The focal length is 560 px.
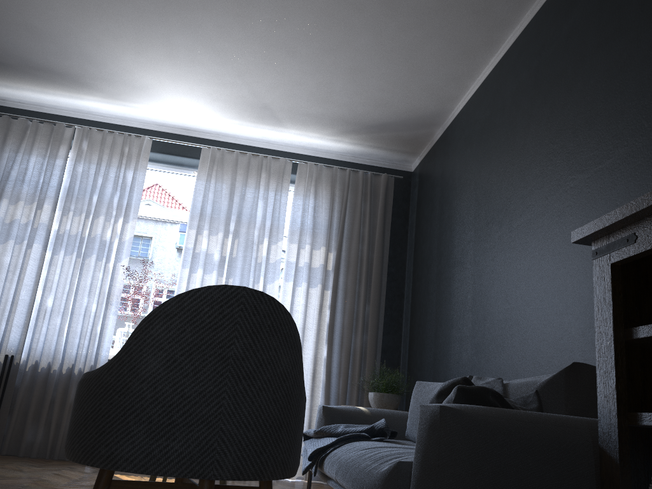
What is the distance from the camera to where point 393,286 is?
5317mm

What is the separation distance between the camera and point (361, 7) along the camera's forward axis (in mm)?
3546

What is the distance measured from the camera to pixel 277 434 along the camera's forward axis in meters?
1.44

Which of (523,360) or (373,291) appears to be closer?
(523,360)

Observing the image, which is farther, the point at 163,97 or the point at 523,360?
the point at 163,97

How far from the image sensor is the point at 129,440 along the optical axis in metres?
1.32

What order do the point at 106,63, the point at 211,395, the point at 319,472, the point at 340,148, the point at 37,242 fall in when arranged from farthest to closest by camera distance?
the point at 340,148 → the point at 37,242 → the point at 106,63 → the point at 319,472 → the point at 211,395

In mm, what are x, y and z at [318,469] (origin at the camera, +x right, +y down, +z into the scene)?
(-42, 1249, 3265)

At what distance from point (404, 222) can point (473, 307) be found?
193 centimetres

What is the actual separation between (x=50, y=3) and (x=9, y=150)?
1597 mm

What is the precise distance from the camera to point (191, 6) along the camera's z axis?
3.69m

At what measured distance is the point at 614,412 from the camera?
1.57 meters

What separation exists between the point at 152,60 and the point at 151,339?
353 centimetres

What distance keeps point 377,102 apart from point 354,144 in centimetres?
78

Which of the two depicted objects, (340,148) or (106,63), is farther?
(340,148)

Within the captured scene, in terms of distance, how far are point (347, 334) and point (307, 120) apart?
6.28ft

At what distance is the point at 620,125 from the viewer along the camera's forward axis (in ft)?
7.92

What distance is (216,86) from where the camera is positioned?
459cm

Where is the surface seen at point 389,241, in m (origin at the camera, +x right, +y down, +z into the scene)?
(0.61, -0.11, 5.43)

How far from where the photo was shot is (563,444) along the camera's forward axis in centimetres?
165

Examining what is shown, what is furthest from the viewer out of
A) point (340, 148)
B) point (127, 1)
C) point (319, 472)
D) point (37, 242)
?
point (340, 148)

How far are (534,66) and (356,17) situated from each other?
1157 millimetres

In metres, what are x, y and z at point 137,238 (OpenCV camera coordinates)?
(-1.75, -0.14, 5.26)
